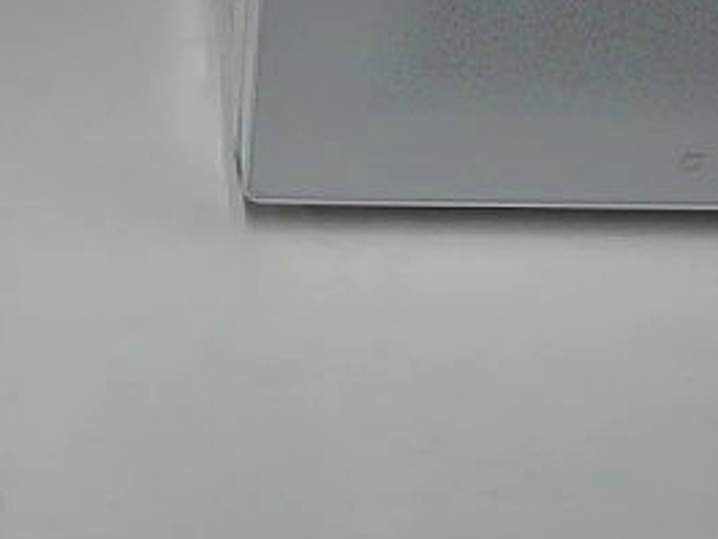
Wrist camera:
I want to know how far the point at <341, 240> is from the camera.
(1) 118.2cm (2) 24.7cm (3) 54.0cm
3
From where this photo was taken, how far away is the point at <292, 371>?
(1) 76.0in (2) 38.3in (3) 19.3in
3
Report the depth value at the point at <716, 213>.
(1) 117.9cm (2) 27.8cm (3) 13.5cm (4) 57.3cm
4
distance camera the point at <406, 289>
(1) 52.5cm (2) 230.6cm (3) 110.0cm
1
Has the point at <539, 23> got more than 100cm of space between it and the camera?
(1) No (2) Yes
1
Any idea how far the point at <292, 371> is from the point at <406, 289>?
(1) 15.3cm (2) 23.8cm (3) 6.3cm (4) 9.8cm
3
